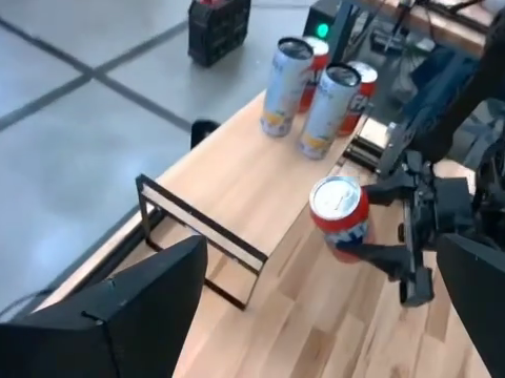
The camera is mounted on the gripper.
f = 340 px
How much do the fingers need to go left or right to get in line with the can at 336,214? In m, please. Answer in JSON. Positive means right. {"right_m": 0.031}
